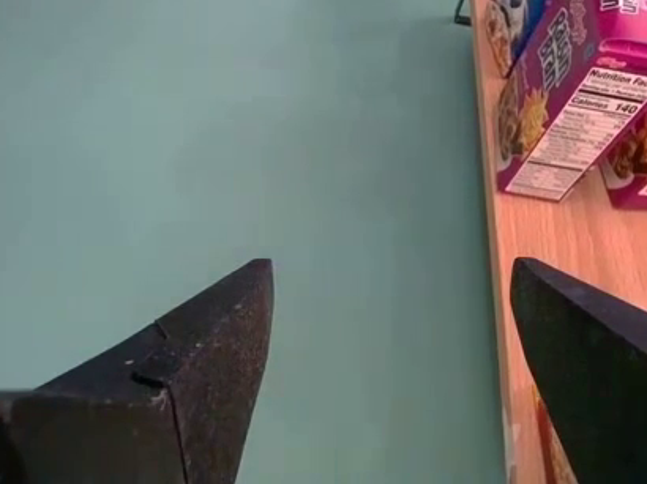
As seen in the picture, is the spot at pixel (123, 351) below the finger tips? Yes.
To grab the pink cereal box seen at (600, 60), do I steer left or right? Looks like right.
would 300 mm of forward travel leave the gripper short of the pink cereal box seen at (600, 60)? no
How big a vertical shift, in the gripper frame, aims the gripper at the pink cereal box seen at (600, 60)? Looks like 33 mm up.
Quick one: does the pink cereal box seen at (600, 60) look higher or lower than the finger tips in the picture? In the picture, the pink cereal box seen at (600, 60) appears higher than the finger tips.
